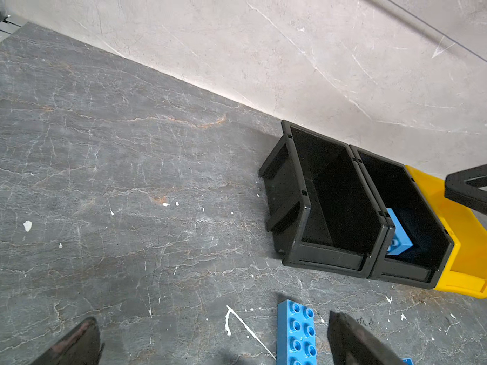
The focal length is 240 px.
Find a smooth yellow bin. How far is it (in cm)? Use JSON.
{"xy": [474, 268], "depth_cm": 37.3}
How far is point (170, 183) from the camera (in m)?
0.301
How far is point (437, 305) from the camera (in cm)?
35.5
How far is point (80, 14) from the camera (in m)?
0.401
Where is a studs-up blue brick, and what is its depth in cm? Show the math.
Location: (296, 330)
Endpoints: (277, 342), (315, 343)
Span in pixels = √((315 − 277)² + (343 − 342)²) = 38 px
Actual span ≈ 3.8 cm
Depth = focal length × actual span ÷ span in pixels = 240 × 3.8 ÷ 38 = 24.0 cm
